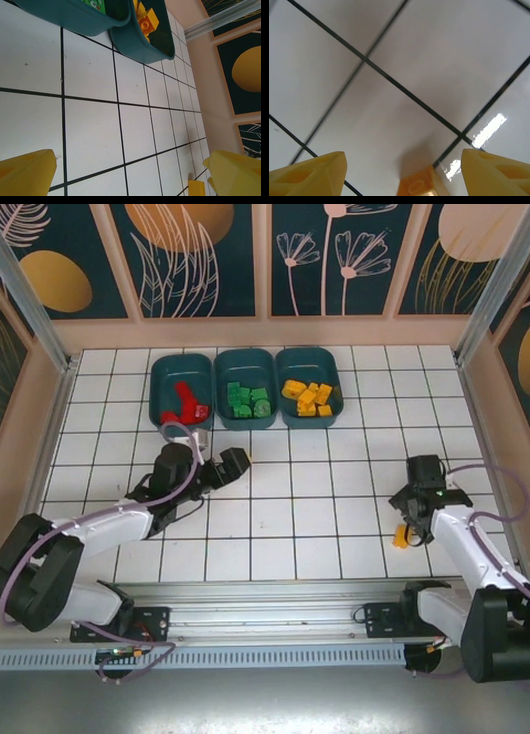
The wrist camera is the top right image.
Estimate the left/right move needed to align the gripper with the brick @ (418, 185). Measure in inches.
Approximately 0.4 inches to the right.
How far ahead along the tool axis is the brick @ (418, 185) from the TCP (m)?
Estimated 0.007 meters.
